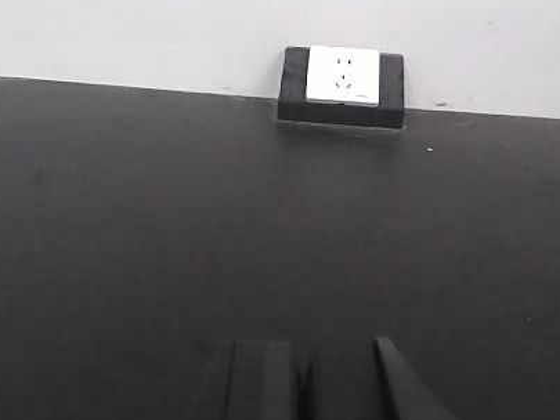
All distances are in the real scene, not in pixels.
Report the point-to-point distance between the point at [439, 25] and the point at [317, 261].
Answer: Between the point at [439, 25] and the point at [317, 261], the distance is 44.4 centimeters.
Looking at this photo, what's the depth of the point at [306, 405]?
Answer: In camera coordinates, the point at [306, 405] has a depth of 9.5 centimeters.
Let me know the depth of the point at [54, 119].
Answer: In camera coordinates, the point at [54, 119] has a depth of 74.5 centimeters.
